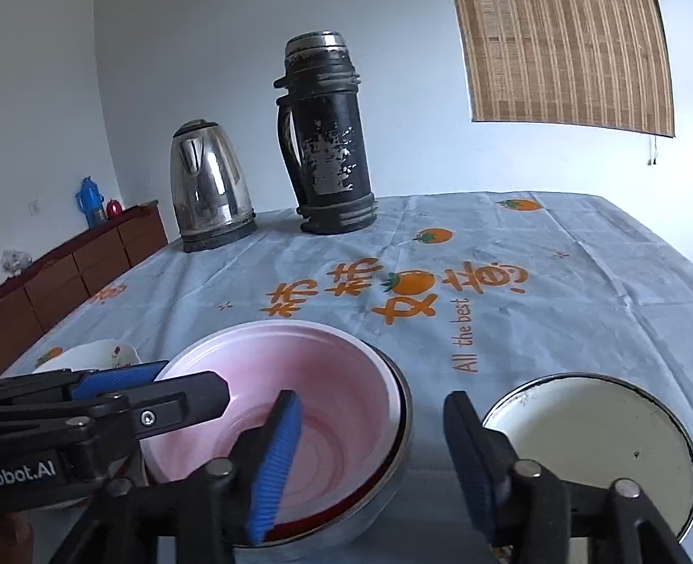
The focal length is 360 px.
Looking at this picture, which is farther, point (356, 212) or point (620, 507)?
point (356, 212)

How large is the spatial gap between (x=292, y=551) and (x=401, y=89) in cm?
182.8

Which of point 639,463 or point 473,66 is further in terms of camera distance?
point 473,66

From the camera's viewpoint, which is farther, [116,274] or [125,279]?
[116,274]

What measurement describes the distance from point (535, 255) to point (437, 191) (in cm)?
145.9

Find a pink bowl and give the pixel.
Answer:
(308, 405)

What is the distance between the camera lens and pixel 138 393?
0.101 metres

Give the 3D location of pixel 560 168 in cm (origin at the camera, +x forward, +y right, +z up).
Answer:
(149.3, 106.5, 59.9)

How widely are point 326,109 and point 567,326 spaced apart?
43.2cm

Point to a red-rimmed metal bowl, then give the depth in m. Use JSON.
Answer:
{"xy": [366, 510], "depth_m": 0.100}

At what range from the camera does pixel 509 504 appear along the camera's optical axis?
2.47 inches

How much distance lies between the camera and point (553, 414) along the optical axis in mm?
145

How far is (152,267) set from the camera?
0.605 meters

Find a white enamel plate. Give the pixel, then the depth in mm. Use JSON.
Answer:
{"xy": [597, 435], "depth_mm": 134}

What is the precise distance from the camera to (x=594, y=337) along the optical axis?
23.0 cm

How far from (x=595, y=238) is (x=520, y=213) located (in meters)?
0.148

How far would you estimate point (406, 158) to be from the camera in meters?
1.718

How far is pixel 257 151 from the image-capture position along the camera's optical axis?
1.928 metres

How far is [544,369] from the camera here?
0.214 metres

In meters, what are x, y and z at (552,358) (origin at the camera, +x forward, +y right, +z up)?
(0.222, 0.149, -0.054)
